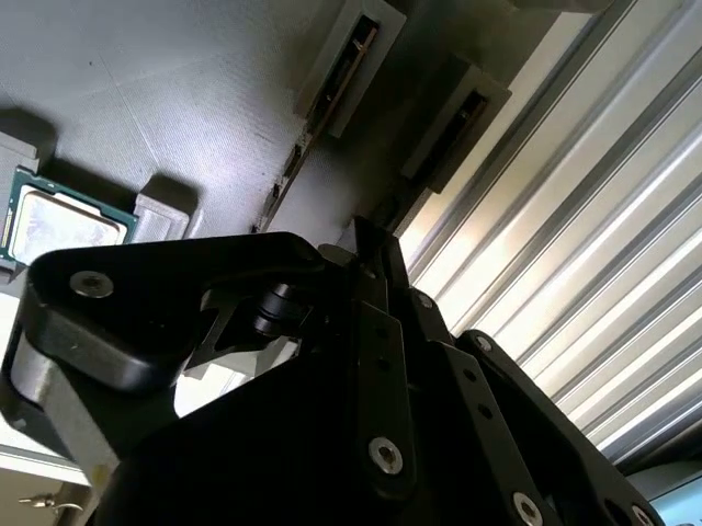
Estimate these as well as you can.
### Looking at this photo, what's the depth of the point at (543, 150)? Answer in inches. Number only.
6.2

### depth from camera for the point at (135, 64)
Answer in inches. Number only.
5.1

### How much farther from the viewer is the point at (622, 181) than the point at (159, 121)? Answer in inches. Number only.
1.2

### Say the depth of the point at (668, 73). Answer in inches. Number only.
5.8

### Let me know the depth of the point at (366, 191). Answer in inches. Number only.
6.2

